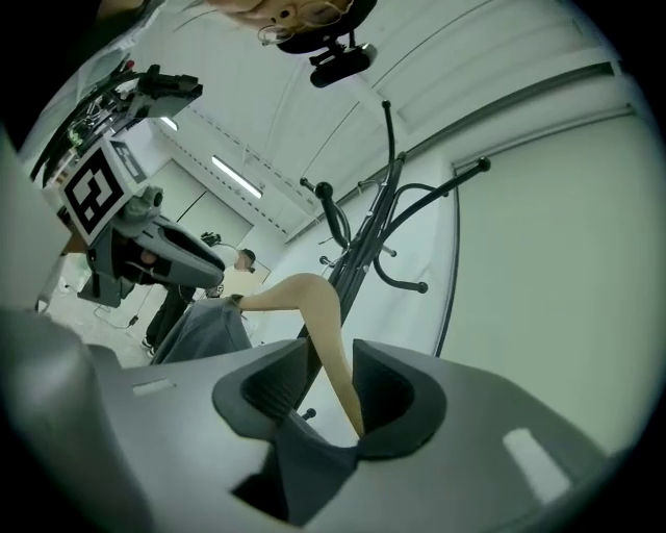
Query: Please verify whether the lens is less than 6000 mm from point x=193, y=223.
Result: Yes
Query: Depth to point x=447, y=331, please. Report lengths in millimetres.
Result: 441 mm
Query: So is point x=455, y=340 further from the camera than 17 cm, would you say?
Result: Yes
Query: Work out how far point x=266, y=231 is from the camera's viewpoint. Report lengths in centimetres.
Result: 438.9 cm
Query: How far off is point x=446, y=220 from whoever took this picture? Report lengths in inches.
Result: 24.6 in
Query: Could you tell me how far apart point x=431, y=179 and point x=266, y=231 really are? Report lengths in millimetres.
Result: 4404 mm
